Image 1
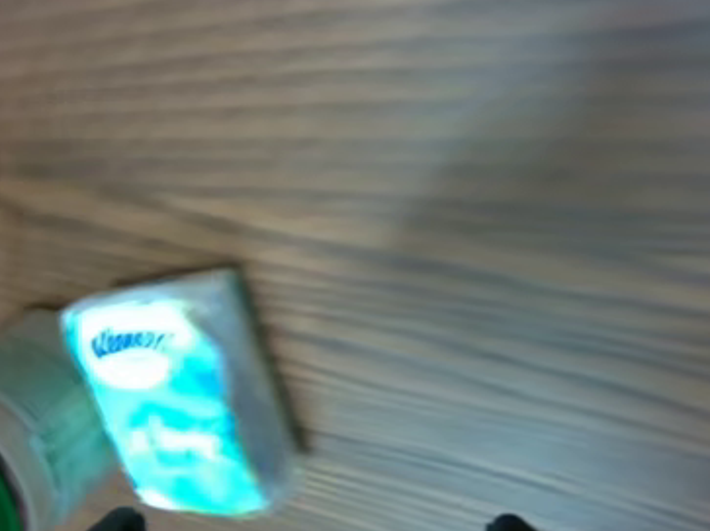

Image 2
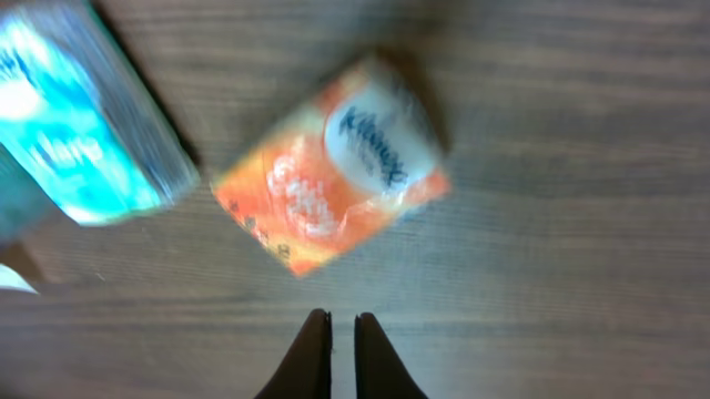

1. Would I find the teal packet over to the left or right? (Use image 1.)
Left.
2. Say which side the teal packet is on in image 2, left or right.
Left.
